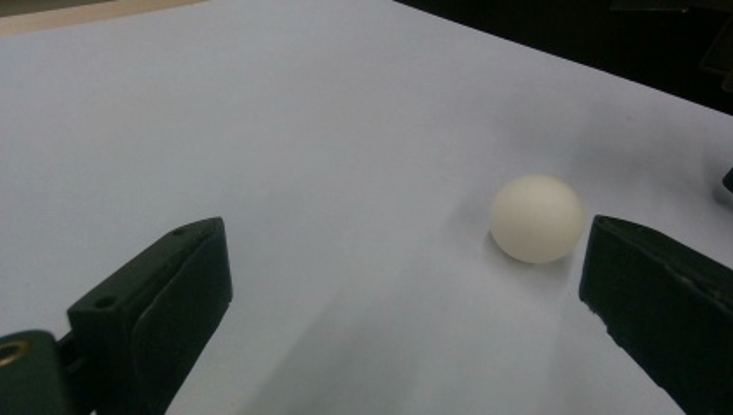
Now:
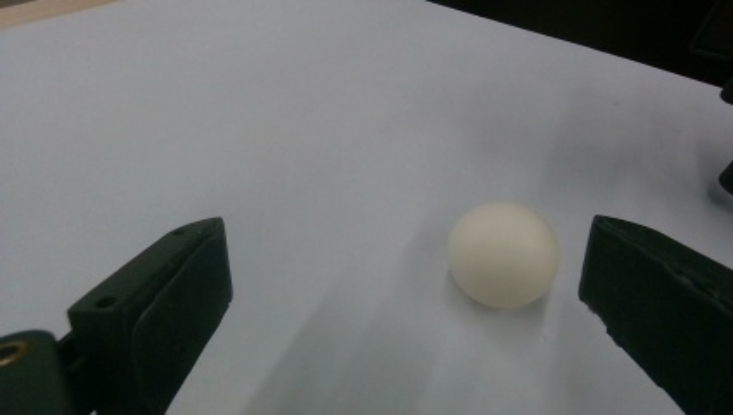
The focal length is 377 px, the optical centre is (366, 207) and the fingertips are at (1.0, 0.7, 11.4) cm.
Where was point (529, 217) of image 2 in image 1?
[562, 186]
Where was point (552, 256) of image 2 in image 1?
[579, 219]
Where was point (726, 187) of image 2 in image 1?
[729, 188]
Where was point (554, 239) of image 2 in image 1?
[581, 206]
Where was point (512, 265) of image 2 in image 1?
[547, 222]
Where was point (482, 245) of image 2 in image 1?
[522, 206]
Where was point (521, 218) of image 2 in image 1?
[554, 186]
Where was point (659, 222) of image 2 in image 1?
[667, 218]
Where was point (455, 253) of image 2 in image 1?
[496, 216]
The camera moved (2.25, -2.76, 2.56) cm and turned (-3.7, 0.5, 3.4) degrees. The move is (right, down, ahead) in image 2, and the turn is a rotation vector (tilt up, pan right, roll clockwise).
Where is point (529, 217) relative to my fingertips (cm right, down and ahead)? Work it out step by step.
Same point in image 1: (562, 186)
Lens distortion: small
Corrected for the turn = (562, 186) rotated by (3.7, -0.5, -3.4) degrees = (557, 150)
Disparity in y = 150 - 217 = -67 px
Pixels from centre = 150 - 207 = -57 px
Depth = (focal length * move down - pixels from centre * move ahead) / disparity = (377 * (-2.76) - (-57) * 2.56) / (-67) = (-1040.52 - (-145.92)) / (-67) = -894.6 / (-67) = 13.4 cm
Right of the camera = (x - centre x) * depth / focal length = (529 - 366) * 13.4 / 377 = 5.8 cm
Down from the camera = (y - centre y) * depth / focal length = (217 - 207) * 13.4 / 377 = 0.4 cm
Offset = (right, down, depth) - fingertips = (5.8, 0.4, 13.4) - (1.0, 0.7, 11.4) = (4.8, -0.3, 2.0) cm
Would closing now pinch that exact spot? no
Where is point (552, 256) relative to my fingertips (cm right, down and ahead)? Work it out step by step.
Same point in image 1: (579, 219)
Lens distortion: small
Corrected for the turn = (579, 219) rotated by (3.7, -0.5, -3.4) degrees = (575, 182)
Disparity in y = 182 - 256 = -74 px
Pixels from centre = 182 - 207 = -25 px
Depth = (focal length * move down - pixels from centre * move ahead) / disparity = (377 * (-2.76) - (-25) * 2.56) / (-74) = (-1040.52 - (-64)) / (-74) = -976.52 / (-74) = 13.2 cm
Right of the camera = (x - centre x) * depth / focal length = (552 - 366) * 13.2 / 377 = 6.5 cm
Down from the camera = (y - centre y) * depth / focal length = (256 - 207) * 13.2 / 377 = 1.7 cm
Offset = (right, down, depth) - fingertips = (6.5, 1.7, 13.2) - (1.0, 0.7, 11.4) = (5.5, 1.0, 1.8) cm
Would closing now pinch that exact spot? no
